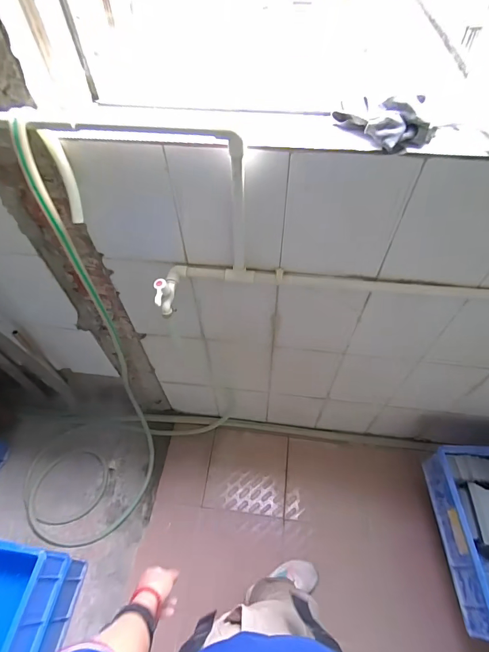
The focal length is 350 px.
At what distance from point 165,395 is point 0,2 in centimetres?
116.3

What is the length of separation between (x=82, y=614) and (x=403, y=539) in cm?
114.4

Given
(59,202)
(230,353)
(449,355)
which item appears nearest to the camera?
(59,202)

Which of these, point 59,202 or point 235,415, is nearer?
point 59,202

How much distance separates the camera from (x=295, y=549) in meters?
1.22

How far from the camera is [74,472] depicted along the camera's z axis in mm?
1358

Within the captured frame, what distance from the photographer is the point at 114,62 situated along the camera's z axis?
2.082 feet

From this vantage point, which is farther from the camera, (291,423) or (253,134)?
(291,423)

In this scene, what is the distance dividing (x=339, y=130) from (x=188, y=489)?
128.1 cm

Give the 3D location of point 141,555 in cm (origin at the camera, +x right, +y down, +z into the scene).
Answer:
(-36.0, 80.2, 120.5)

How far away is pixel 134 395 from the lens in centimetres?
140.4

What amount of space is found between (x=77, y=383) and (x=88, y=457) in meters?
0.30

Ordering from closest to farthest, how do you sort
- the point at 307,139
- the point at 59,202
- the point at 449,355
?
1. the point at 307,139
2. the point at 59,202
3. the point at 449,355

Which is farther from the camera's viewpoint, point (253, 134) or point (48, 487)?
point (48, 487)

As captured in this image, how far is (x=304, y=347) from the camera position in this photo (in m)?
1.09

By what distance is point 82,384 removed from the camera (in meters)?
1.41

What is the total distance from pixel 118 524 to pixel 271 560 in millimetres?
566

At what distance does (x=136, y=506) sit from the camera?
1.30 m

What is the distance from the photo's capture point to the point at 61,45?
1.862 ft

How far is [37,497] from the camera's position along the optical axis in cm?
130.3

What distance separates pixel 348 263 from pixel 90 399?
120.6 centimetres

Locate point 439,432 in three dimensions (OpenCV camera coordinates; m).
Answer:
(0.740, 0.402, 1.310)

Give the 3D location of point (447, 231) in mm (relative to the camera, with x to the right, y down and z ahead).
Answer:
(393, -182, 668)
